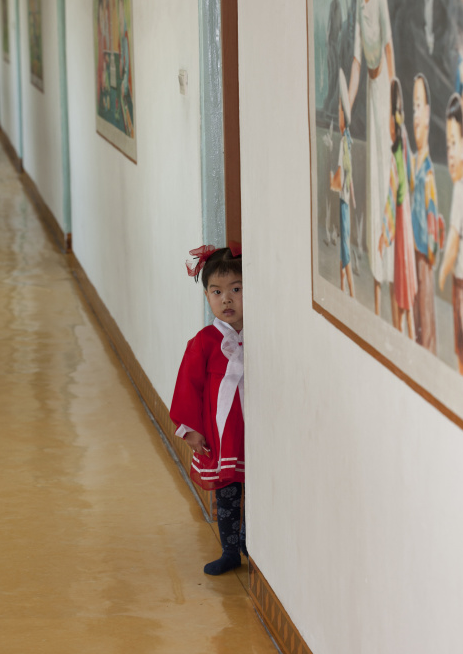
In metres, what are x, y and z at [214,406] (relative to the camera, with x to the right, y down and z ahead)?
(-0.06, 0.27, 3.82)

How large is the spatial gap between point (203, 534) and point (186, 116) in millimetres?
1653

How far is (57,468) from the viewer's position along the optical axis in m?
5.04

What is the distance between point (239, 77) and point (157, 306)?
2121 mm

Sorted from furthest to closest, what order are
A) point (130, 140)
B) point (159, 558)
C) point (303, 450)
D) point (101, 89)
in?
point (101, 89), point (130, 140), point (159, 558), point (303, 450)

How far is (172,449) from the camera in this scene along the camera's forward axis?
17.2ft

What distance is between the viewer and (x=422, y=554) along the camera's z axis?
2.14 m

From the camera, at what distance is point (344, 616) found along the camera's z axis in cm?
272

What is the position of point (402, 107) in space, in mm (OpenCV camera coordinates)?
(313, -402, 2050)

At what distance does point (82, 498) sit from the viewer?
15.3 feet

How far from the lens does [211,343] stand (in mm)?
3803

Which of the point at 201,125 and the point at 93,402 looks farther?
the point at 93,402

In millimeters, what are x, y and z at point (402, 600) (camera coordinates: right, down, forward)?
(348, 556, 2277)

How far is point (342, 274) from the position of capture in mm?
2511

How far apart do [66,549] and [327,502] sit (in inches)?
64.5

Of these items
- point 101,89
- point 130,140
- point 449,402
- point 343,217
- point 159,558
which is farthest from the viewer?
point 101,89

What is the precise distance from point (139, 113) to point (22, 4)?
9.64 meters

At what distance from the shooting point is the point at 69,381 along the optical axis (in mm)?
6430

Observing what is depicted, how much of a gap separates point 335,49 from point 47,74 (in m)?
9.31

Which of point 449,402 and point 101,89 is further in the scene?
point 101,89

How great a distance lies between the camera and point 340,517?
2699 mm

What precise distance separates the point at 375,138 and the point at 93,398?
4094mm

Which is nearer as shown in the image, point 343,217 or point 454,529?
point 454,529
